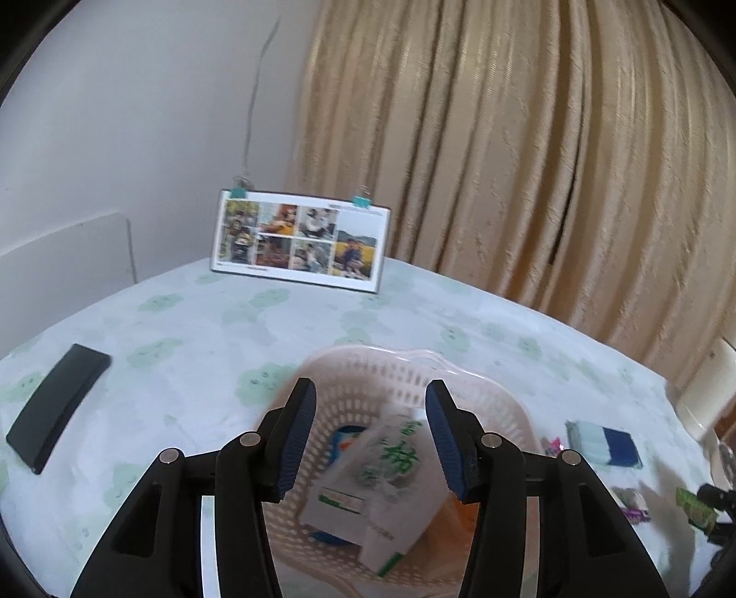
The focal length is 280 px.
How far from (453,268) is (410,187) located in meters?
0.311

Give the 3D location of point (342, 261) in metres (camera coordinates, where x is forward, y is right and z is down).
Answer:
(0.455, -0.044, -0.081)

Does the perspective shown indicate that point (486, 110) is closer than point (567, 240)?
Yes

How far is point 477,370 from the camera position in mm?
334

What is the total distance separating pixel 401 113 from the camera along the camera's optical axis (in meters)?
0.771

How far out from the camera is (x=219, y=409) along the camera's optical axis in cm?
21.2

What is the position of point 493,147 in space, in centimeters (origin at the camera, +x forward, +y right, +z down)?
(73.6, 39.7, -52.6)

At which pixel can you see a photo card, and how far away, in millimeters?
(299,242), 442 millimeters

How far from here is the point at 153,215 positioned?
65.3cm

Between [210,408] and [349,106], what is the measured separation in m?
1.109

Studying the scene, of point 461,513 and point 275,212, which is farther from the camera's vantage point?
point 275,212

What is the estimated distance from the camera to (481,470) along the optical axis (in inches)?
2.61

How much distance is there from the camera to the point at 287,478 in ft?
0.227

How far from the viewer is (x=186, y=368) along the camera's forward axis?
241mm

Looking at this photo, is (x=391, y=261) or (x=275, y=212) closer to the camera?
(x=275, y=212)

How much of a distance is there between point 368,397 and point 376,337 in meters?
0.146

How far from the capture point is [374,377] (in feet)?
0.705

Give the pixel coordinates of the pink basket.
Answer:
(502,405)

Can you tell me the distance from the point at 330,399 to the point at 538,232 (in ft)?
2.731

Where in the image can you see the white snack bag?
[377, 488]
